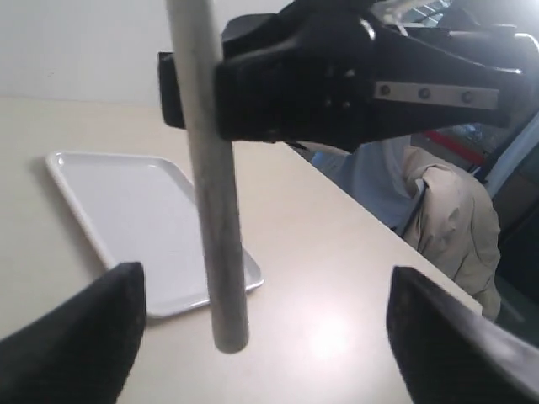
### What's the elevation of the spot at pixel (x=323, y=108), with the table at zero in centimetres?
28.6cm

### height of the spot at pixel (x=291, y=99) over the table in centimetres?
28.4cm

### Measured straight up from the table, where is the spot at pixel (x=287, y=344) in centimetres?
0.0cm

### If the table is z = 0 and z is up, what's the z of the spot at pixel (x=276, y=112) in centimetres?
27.9cm

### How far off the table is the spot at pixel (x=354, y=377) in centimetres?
0.0cm

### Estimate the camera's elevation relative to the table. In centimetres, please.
30.9cm

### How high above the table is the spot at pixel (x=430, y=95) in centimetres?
30.6cm

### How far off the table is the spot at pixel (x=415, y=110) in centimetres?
30.0cm

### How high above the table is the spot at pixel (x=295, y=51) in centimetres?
29.6cm

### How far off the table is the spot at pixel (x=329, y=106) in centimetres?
28.7cm

